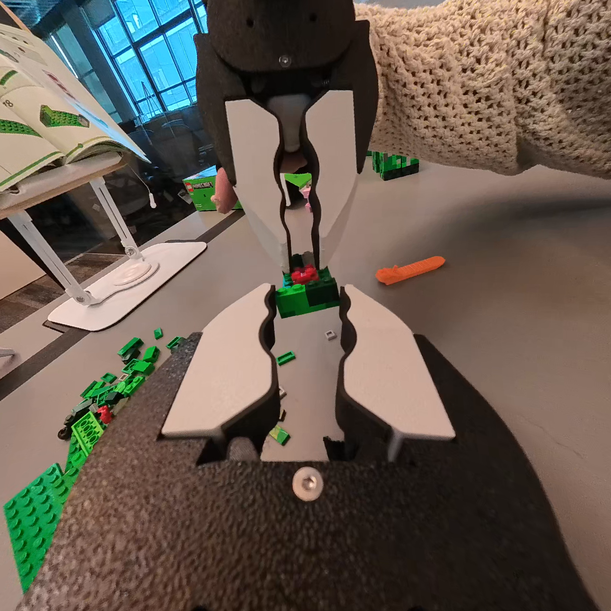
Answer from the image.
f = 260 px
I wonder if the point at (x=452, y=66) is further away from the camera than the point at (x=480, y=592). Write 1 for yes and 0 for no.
1
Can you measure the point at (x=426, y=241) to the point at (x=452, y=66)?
roughly 16.1 centimeters
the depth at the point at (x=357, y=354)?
roughly 8.4 centimeters
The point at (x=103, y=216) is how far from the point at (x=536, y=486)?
roughly 410.0 centimeters
